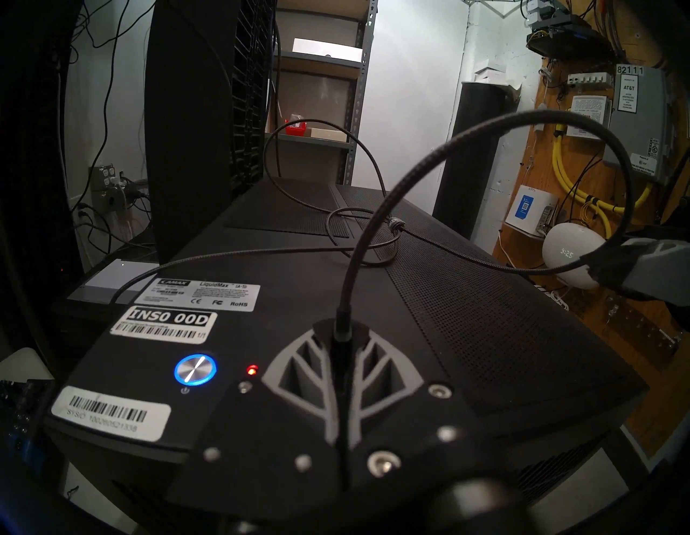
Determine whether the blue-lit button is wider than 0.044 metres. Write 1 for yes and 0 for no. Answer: 0
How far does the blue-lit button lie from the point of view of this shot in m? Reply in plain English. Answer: From the lens, the blue-lit button is about 0.106 metres away.
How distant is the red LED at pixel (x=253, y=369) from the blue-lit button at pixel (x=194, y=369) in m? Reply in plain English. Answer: Going straight from the blue-lit button to the red LED covers 0.025 metres.
